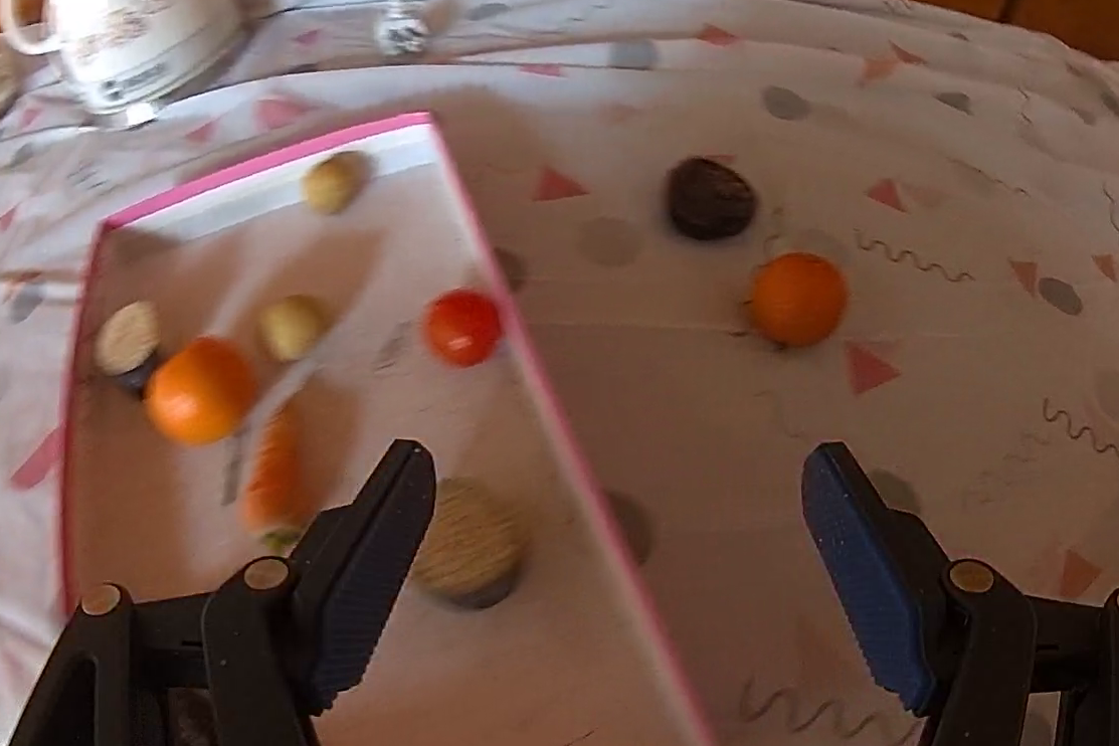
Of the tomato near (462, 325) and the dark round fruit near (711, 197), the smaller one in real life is the tomato.
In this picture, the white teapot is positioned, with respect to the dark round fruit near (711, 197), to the left.
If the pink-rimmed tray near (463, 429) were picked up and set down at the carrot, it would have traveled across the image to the left.
